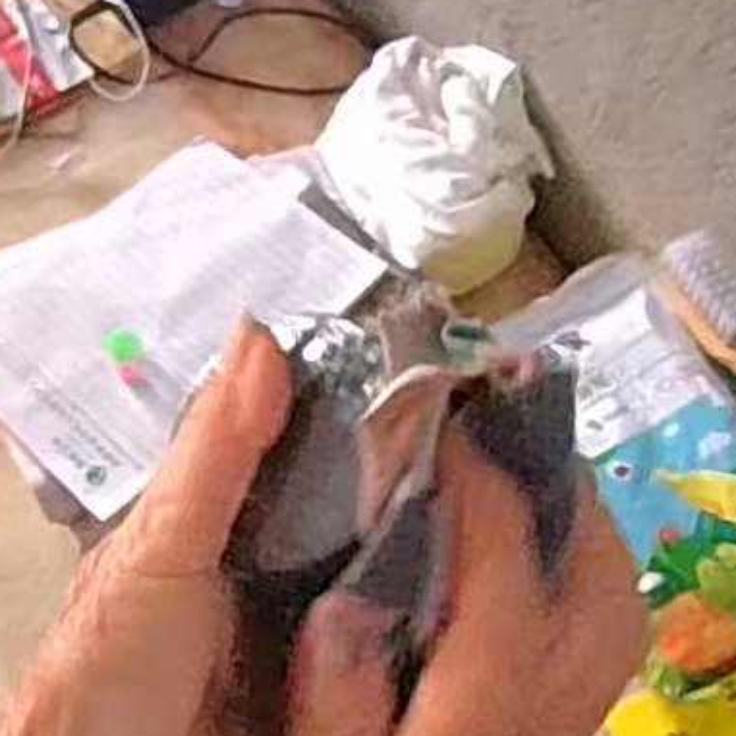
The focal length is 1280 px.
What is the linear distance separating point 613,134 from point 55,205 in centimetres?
40.1

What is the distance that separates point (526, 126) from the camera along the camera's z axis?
92.0 centimetres

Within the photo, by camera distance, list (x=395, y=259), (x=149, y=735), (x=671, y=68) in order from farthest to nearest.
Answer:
(x=395, y=259), (x=671, y=68), (x=149, y=735)

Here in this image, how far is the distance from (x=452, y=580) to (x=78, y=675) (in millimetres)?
78

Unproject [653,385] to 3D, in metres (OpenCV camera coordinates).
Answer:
(0.157, 0.009, 0.741)

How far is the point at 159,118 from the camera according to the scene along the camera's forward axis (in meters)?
0.990

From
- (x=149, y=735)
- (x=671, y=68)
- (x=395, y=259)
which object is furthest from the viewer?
(x=395, y=259)

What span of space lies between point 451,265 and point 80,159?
0.297m

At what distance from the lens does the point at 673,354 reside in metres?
0.758

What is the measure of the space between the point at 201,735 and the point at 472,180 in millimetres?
673

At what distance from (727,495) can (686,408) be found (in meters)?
0.056

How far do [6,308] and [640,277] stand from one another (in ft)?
1.367

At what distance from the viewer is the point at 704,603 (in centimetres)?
66.9

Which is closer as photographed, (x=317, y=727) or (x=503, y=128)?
(x=317, y=727)

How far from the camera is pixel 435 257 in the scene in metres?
0.895

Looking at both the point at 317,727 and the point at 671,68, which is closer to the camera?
the point at 317,727

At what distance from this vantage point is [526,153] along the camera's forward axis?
0.923 m

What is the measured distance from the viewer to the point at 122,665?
10.29 inches

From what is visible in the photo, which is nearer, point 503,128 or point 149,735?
point 149,735

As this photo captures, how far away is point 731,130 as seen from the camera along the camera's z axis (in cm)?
76.2

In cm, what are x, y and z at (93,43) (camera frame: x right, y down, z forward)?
(-22.1, -26.3, 100.7)

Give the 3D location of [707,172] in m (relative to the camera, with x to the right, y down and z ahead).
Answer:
(0.202, -0.118, 0.795)

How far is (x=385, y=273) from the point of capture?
2.854 feet
